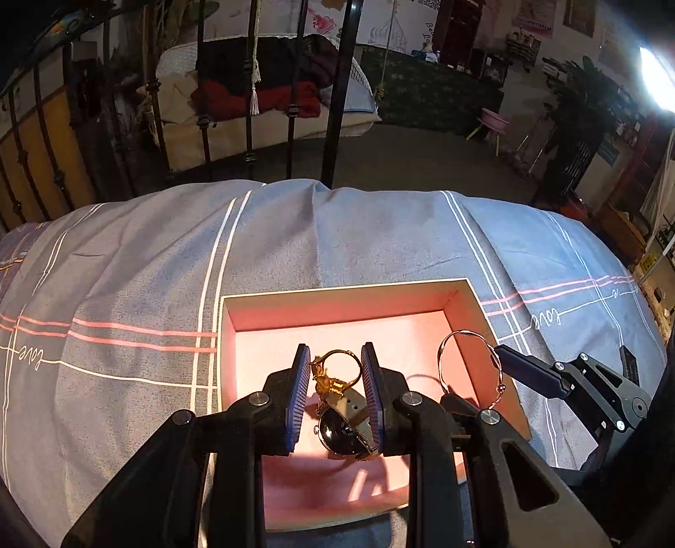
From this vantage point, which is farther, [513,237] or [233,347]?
[513,237]

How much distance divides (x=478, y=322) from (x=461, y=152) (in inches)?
91.05

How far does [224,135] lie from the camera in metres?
0.85

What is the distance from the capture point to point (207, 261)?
22.5cm

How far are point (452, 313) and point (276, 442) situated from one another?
20.2cm

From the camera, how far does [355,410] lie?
0.405 ft

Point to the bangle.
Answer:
(468, 367)

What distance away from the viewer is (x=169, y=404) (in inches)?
5.76

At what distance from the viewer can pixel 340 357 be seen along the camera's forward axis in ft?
0.65

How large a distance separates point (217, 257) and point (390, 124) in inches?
90.24

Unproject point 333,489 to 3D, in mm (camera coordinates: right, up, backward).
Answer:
(-2, -140, -136)

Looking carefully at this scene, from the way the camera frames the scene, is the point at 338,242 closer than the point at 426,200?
Yes

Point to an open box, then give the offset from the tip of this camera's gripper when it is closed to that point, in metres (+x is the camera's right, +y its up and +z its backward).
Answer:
[338,291], offset (0.001, 0.030, -0.049)

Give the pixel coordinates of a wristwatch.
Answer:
(344, 430)

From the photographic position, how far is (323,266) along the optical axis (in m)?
0.24

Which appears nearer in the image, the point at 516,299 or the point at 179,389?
the point at 179,389

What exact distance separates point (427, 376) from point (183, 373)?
194 mm

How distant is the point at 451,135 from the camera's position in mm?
2171

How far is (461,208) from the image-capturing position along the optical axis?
33.9 cm

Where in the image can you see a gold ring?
[338,371]

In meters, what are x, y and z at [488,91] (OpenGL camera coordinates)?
(1.629, 2.074, -1.837)
